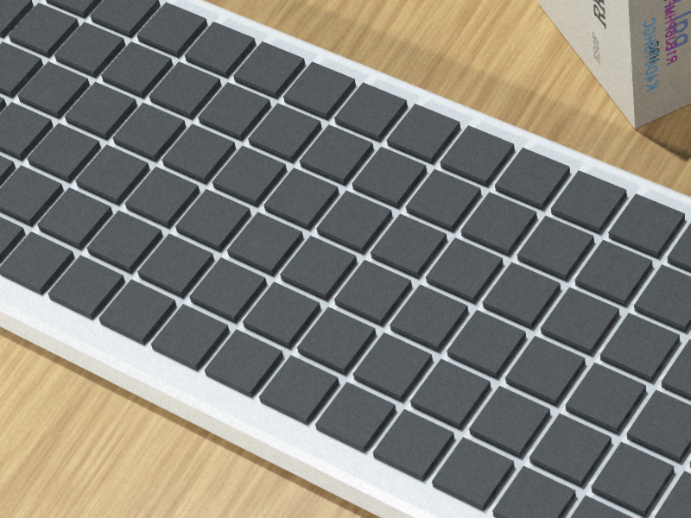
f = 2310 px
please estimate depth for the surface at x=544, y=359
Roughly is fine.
~64 cm

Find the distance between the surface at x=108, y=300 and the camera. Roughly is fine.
~67 cm

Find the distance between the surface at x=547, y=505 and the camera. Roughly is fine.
~61 cm

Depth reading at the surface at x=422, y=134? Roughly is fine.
~69 cm

